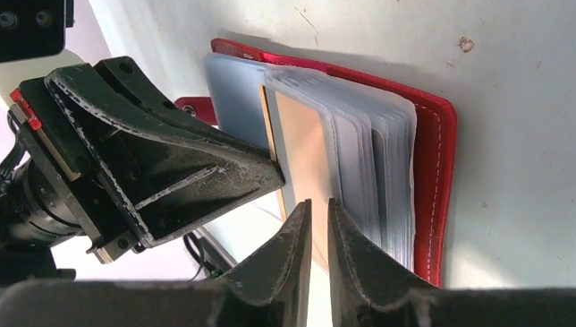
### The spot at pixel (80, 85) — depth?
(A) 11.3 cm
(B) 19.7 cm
(B) 19.7 cm

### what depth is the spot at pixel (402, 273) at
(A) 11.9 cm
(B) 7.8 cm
(B) 7.8 cm

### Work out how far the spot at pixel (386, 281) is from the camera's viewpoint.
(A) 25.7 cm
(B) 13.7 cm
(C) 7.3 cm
(C) 7.3 cm

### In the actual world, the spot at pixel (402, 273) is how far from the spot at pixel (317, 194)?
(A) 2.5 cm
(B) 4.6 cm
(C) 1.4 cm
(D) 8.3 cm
(D) 8.3 cm

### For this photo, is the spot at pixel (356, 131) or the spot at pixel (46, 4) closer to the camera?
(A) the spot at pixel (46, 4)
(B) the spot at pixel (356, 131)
(B) the spot at pixel (356, 131)

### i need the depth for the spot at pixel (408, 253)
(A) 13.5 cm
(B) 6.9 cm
(A) 13.5 cm

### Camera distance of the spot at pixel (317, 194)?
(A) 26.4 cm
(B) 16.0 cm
(B) 16.0 cm

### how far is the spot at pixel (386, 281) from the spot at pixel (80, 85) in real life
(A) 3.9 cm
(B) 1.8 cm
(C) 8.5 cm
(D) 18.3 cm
(D) 18.3 cm

